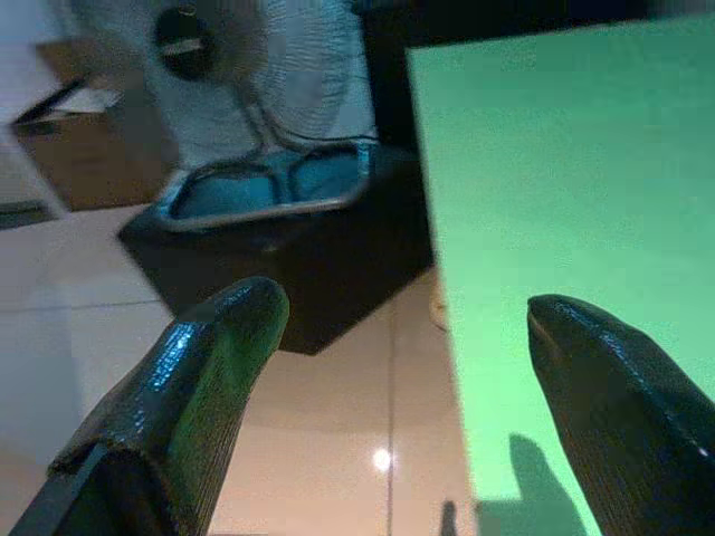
Of the spot at pixel (641, 384) and the spot at pixel (523, 449), the one nearer the lens is the spot at pixel (641, 384).
In this image, the depth of the spot at pixel (331, 348) is roughly 924 mm.
The depth gap between the spot at pixel (577, 131) and the farther spot at pixel (360, 161) is 448 mm.
The 3D distance between the spot at pixel (641, 384) and the spot at pixel (640, 442) comes to 8 mm.
Depth-wise, of the spot at pixel (640, 442) and the spot at pixel (154, 247), the nearer is the spot at pixel (640, 442).
Measured point to point, the spot at pixel (331, 348) and the spot at pixel (360, 161) are 376 mm apart.
